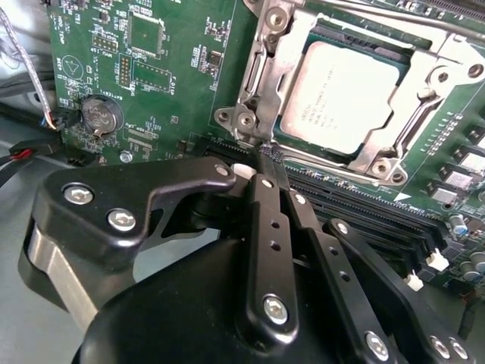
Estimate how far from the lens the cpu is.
5.0 inches.
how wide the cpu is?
1.7 inches.
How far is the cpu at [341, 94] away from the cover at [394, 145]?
1.5 inches.
